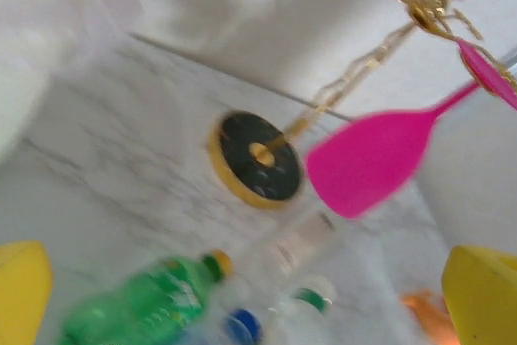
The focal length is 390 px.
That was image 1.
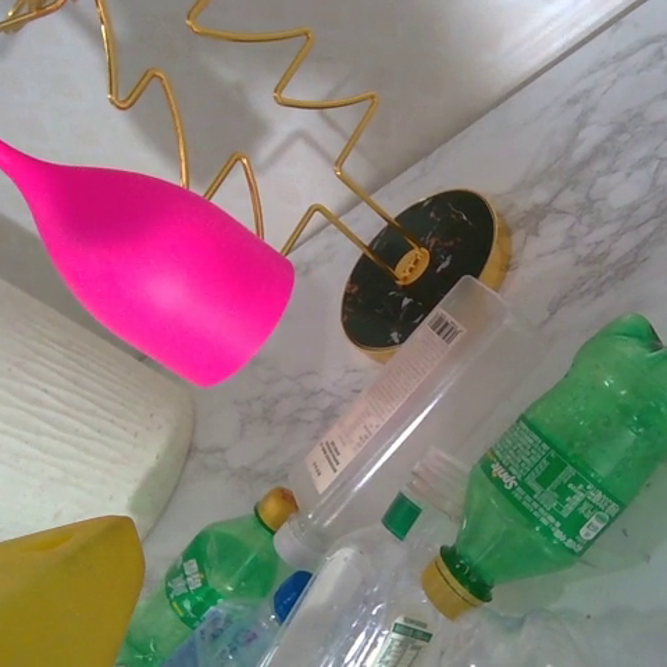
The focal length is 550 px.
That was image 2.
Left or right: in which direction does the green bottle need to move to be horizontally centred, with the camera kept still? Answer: left
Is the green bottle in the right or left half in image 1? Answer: left
